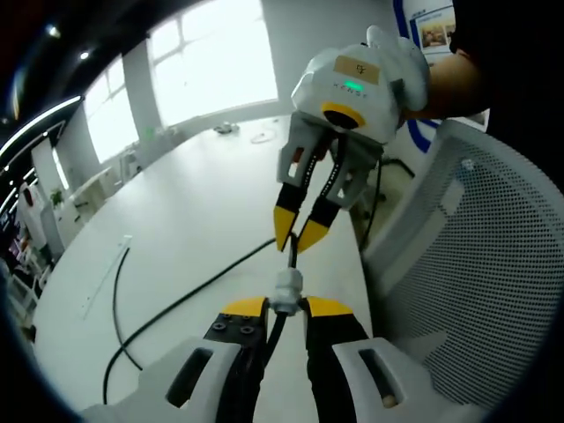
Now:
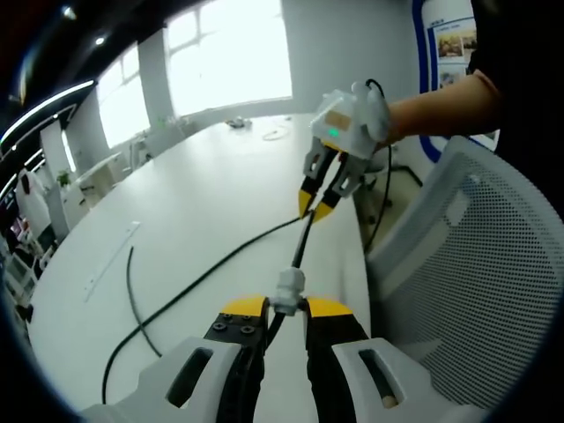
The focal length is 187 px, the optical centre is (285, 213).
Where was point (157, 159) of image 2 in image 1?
[147, 170]
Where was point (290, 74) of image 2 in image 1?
[275, 76]
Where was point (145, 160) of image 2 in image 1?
[136, 173]
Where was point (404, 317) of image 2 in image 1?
[405, 314]
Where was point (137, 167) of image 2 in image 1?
[127, 180]
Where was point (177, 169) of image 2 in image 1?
[167, 179]
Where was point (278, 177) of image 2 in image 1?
[267, 180]
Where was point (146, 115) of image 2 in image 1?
[134, 128]
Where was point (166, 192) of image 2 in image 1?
[157, 203]
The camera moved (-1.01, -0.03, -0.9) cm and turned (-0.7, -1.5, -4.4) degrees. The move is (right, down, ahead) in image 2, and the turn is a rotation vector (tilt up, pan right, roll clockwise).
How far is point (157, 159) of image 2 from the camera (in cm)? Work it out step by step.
Match in image 1: (147, 170)
Lens distortion: too large to triangulate
Depth by eye ≈ 98.1 cm
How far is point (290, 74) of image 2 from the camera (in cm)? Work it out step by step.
Match in image 1: (275, 76)
Lens distortion: too large to triangulate
Depth by eye ≈ 165.2 cm
